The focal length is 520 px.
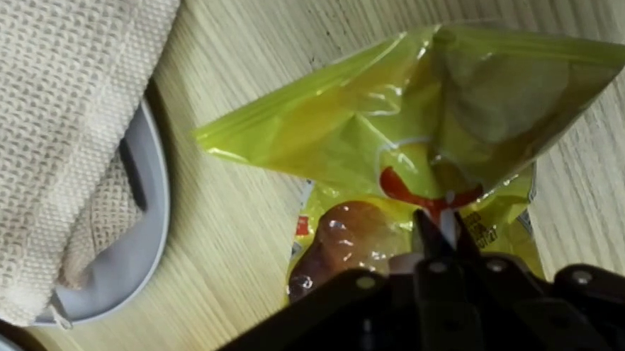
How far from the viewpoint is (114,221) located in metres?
0.28

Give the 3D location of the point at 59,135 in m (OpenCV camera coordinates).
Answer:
(-0.116, -0.018, 0.247)

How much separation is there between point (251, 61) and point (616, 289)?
0.18 meters

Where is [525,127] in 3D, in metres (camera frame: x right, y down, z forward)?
(0.060, -0.013, 0.143)

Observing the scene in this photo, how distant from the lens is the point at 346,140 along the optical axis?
0.15 metres

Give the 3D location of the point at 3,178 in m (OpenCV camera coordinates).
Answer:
(-0.141, 0.002, 0.247)

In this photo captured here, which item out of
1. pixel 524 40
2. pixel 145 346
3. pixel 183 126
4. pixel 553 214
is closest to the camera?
pixel 524 40

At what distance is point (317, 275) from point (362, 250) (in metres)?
0.02

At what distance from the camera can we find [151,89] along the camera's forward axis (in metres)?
0.26

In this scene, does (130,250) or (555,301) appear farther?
(130,250)

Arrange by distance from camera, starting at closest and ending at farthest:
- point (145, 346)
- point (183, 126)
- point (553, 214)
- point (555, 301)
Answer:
1. point (555, 301)
2. point (553, 214)
3. point (183, 126)
4. point (145, 346)

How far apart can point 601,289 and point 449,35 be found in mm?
75

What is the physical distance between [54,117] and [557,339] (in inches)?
9.03

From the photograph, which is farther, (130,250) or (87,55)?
(130,250)

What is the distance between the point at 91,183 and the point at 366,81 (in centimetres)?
17.3

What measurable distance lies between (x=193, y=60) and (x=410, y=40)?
13.6 cm

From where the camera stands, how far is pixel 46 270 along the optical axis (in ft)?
0.88

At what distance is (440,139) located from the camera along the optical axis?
0.14m

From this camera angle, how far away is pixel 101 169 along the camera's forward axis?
26.2 centimetres

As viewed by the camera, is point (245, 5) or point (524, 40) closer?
point (524, 40)

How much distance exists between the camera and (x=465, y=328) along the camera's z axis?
0.10 m

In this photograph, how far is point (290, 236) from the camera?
0.28 metres

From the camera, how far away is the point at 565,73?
0.455 ft
